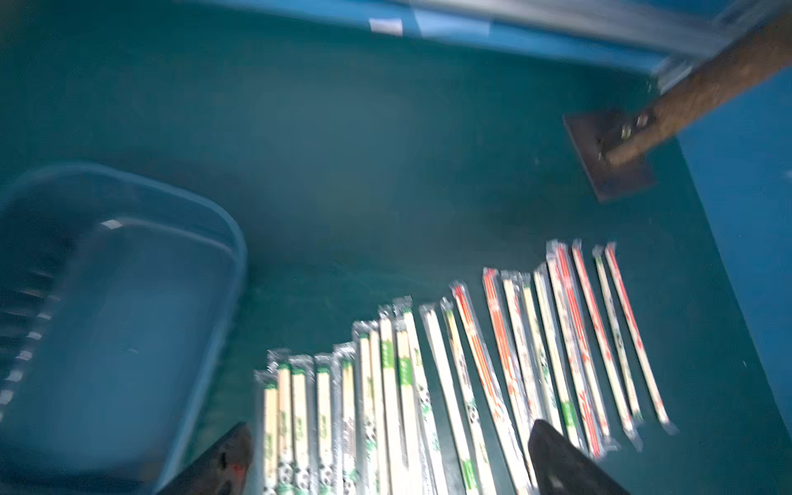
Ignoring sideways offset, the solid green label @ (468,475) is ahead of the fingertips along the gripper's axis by 9.5 centimetres.
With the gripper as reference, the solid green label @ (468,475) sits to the right.
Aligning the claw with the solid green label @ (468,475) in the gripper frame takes 7.9 centimetres to the right and 22.7 centimetres down.
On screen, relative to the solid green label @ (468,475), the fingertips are higher.
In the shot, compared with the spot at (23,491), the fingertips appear higher.
